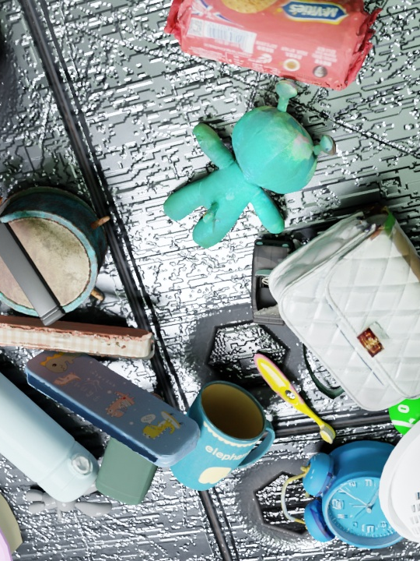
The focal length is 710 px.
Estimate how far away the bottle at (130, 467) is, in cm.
81.1
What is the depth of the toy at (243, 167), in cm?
66.6
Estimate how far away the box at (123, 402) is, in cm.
74.8
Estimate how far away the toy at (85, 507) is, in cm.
88.2
